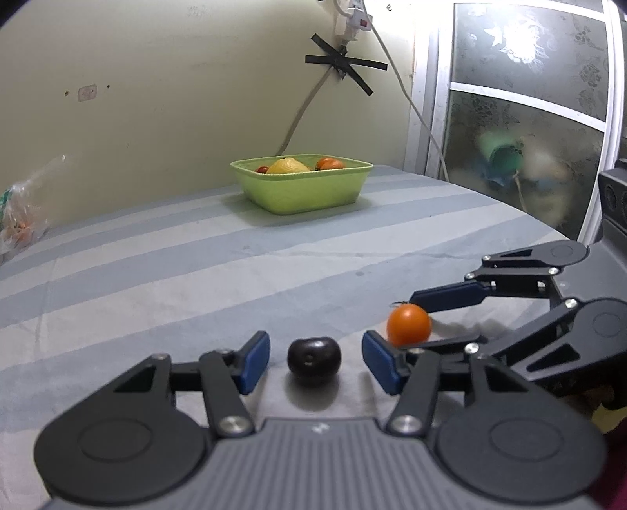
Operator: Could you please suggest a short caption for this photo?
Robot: Robot grippers at a striped table
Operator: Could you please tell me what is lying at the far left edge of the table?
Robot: A clear plastic bag
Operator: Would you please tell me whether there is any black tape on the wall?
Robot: Yes, there is.
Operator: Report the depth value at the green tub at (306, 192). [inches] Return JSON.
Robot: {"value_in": 14.0}
